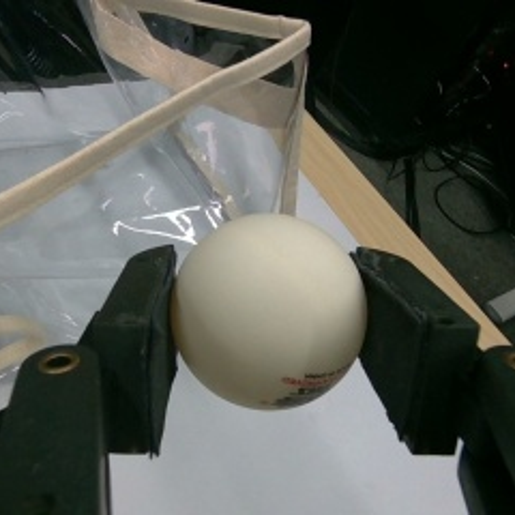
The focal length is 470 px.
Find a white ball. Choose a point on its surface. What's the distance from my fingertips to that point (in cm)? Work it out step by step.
Where the fingertips would meet: at (263, 284), depth ≈ 11.2 cm
White ball: at (269, 297), depth ≈ 8.3 cm
Ahead = object depth - fingertip depth = 8.3 - 11.2 = -2.9 cm
Right of the fingertips ≈ -0.1 cm
Down from the fingertips ≈ 0.1 cm
Straight-line distance = √(ahead² + right² + down²) = √((-2.9)² + (-0.1)² + 0.1²) = 2.9 cm
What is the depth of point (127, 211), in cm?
38.9
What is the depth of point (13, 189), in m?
0.15
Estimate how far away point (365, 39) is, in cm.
140.9
